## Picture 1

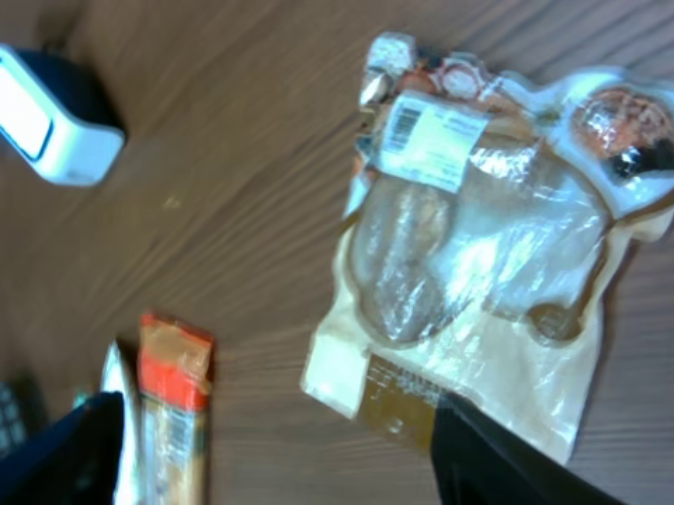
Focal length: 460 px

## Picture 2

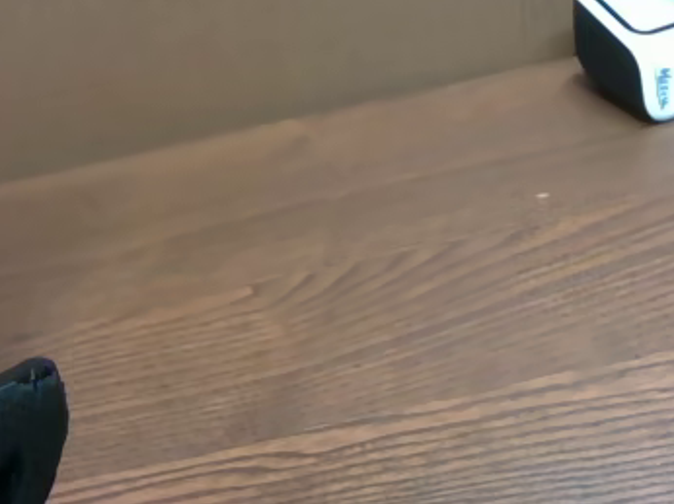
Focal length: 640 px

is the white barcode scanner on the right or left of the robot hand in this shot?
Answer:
Right.
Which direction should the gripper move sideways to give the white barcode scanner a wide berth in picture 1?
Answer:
Right.
